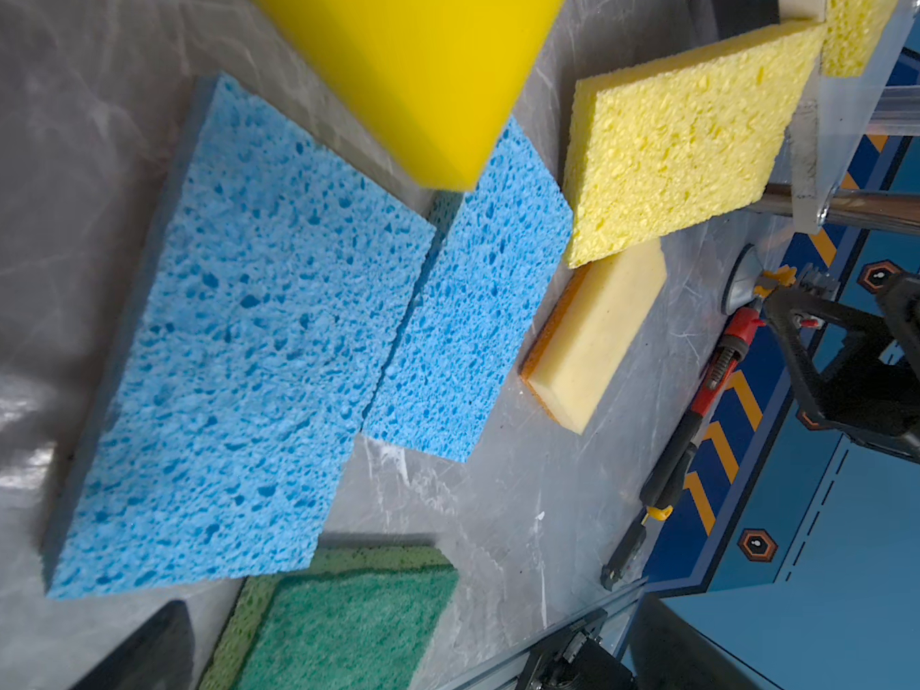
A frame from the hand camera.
Question: In comparison with the yellow foam sponge located at [678, 123], is the dark green sponge located at [327, 635] positioned left or right in the photo?
Answer: left

Question: Advancing 100 mm: do the gripper fingertips pass the dark green sponge located at [327, 635]? Write 1 for yes and 0 for no.
Answer: 1

Question: To bring the dark green sponge located at [327, 635] over to the yellow foam sponge located at [678, 123], does the robot need to move it down or up in the image?
Answer: up

